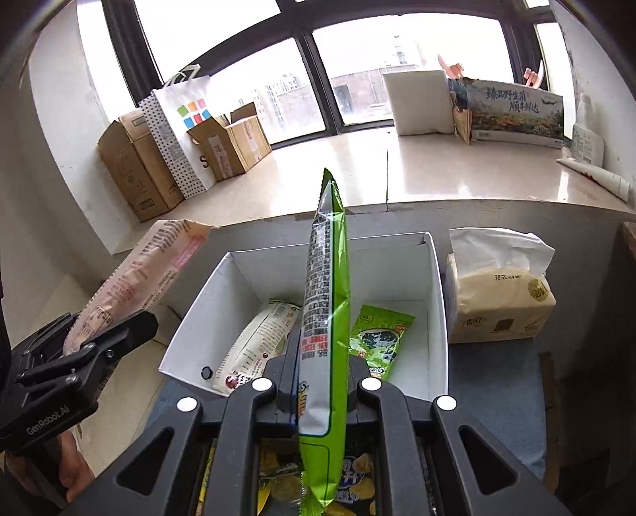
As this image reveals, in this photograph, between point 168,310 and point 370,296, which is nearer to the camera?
point 370,296

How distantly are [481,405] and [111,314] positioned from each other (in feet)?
1.145

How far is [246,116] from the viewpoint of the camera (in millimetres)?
741

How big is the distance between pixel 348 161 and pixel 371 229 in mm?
225

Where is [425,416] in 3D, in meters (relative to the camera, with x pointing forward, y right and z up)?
(0.062, 0.035, -0.045)

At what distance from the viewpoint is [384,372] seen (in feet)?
0.837

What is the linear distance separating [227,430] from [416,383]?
25.7 cm

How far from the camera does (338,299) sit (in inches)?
3.23

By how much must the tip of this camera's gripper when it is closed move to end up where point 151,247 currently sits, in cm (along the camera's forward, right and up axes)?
(0.9, -11.0, 5.5)

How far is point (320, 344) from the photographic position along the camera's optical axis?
0.075m

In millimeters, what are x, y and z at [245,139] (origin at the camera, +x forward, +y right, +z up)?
(676, -216, 435)

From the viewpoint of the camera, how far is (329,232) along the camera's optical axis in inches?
3.75

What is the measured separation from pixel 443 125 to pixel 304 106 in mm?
492

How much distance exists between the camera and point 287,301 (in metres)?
0.401

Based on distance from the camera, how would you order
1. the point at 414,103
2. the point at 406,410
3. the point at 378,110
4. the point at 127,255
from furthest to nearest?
the point at 378,110, the point at 127,255, the point at 414,103, the point at 406,410

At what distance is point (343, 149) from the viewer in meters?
0.569

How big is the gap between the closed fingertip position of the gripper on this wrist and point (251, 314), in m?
0.298

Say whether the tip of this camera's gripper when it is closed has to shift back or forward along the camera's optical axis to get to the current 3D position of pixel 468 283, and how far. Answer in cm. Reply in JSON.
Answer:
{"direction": "forward", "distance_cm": 10.4}

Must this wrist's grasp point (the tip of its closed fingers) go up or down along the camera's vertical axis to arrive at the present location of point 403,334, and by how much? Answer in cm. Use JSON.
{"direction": "down", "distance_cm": 3.9}

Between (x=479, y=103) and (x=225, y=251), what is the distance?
0.658 m

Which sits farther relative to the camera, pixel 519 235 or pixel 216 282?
pixel 216 282

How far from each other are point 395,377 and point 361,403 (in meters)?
0.221

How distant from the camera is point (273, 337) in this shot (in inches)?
12.73

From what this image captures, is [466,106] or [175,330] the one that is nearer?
[466,106]

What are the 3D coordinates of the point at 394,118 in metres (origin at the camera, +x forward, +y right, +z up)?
(0.517, 0.211, 0.408)

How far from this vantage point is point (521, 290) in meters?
0.199

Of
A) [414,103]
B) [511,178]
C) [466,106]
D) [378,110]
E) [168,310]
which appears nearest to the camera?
[511,178]
